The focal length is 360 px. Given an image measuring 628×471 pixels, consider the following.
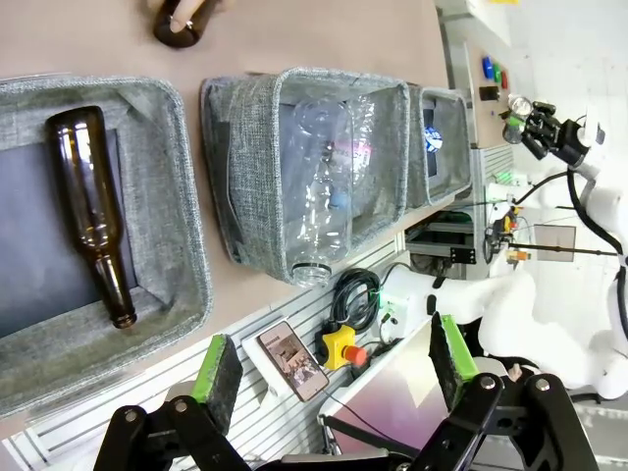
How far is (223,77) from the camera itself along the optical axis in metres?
0.377

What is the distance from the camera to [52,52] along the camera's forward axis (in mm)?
229

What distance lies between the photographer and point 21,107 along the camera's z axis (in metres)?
0.208

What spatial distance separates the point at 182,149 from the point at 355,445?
78.2 cm

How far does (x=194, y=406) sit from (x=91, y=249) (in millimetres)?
219

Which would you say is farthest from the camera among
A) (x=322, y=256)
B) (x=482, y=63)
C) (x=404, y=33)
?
(x=482, y=63)

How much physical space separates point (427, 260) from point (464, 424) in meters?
2.291

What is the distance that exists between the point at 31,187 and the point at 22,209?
0.021 m

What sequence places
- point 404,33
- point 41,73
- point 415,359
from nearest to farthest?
point 41,73 → point 404,33 → point 415,359

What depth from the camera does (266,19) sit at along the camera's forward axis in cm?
41.1

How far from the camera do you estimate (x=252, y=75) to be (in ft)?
1.344

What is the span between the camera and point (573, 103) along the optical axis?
89.13 inches

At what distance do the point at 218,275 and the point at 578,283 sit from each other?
3242mm

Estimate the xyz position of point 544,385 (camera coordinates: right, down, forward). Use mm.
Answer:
(68, 43, 84)

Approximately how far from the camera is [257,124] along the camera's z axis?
311 mm

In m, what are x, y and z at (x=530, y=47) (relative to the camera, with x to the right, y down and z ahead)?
(1.845, -1.660, 2.340)

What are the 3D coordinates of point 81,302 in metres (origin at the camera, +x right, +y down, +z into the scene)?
(-0.220, 0.058, 0.283)

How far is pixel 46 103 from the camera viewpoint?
225 millimetres

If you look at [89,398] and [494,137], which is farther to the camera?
[494,137]

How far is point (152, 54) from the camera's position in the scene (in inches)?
12.13

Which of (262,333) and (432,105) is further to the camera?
(432,105)

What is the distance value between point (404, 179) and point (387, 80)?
0.165 meters

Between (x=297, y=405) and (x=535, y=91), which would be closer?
(x=297, y=405)
